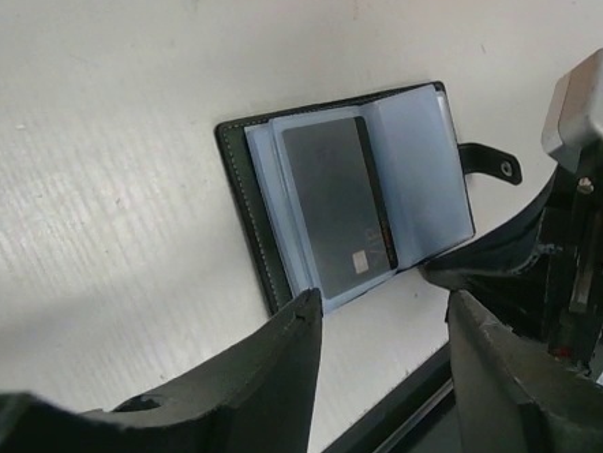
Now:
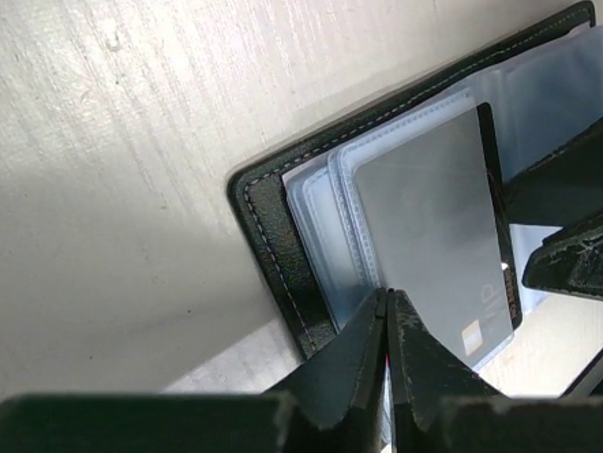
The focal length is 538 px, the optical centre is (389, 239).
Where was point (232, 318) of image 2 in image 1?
[219, 204]
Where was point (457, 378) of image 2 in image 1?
on the gripper
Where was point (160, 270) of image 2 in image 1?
[180, 168]
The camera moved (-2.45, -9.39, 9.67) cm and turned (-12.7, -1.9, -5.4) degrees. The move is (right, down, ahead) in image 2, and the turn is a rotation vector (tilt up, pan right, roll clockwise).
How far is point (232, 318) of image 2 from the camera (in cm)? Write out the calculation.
In image 1: (219, 204)
Lens distortion: small
Corrected for the turn = (219, 204) rotated by (12.7, 1.9, 5.4) degrees = (241, 66)
Parallax in y = 66 - 318 = -252 px
Pixels from centre = 66 - 239 = -173 px
Depth = (focal length * move down - pixels from centre * move ahead) / parallax = (538 * (-9.39) - (-173) * 9.67) / (-252) = (-5051.82 - (-1672.91)) / (-252) = -3378.91 / (-252) = 13.4 cm
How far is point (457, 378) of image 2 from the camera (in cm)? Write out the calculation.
In image 1: it moves with the camera, so can't triangulate
Depth by eye: about 8.5 cm
